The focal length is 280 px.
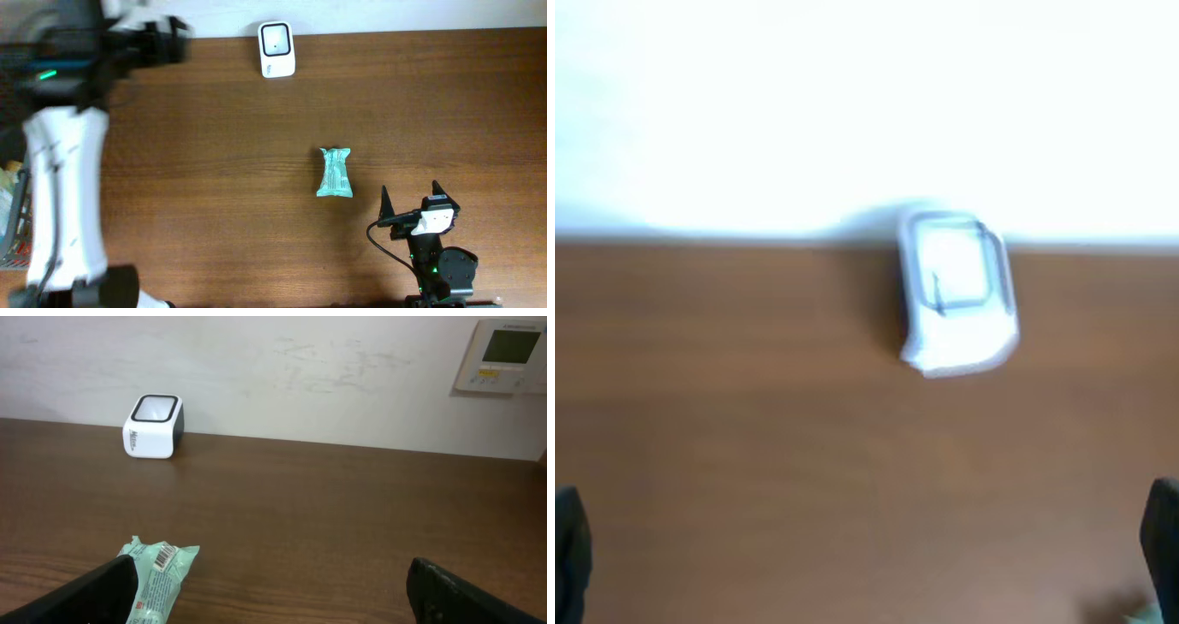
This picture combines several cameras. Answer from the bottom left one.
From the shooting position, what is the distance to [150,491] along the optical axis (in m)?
0.430

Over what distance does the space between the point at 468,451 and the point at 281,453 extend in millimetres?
429

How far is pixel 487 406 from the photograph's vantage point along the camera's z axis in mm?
571

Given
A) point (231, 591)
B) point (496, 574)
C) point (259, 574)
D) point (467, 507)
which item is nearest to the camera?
point (231, 591)

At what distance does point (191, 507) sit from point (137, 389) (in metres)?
0.357

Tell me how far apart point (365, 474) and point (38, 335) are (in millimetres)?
716

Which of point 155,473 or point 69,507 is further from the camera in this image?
point 155,473

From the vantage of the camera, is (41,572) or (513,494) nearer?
(41,572)

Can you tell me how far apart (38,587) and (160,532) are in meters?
0.126

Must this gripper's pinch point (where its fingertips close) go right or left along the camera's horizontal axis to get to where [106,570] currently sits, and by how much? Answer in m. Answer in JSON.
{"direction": "left", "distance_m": 0.047}

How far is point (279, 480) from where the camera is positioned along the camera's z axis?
0.484 m

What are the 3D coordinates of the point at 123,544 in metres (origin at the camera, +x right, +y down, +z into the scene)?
(-0.177, 0.090, 0.330)

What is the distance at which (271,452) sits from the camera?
22.79 inches

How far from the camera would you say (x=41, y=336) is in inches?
22.23

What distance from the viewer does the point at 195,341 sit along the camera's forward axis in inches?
21.55

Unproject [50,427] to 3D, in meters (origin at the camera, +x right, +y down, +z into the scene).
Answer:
(-0.497, -0.093, 0.618)

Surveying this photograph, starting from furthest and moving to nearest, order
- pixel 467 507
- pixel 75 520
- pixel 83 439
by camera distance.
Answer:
pixel 83 439
pixel 467 507
pixel 75 520

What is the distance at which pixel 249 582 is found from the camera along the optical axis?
29.6 centimetres

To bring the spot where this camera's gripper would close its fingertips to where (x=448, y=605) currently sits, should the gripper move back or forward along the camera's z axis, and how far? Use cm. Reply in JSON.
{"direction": "back", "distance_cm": 2.1}

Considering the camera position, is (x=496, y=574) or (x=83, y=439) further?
(x=83, y=439)

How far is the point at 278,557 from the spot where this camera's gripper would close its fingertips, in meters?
0.245

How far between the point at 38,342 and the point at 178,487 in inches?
18.20

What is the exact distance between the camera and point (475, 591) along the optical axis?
2.67 inches

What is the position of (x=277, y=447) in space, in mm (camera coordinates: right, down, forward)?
(14, -47, 602)

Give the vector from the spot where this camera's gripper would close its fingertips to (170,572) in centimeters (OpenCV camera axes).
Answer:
(-9.4, 6.3, 16.5)

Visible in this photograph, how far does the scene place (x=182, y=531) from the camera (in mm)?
358

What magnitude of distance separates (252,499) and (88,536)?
219 millimetres
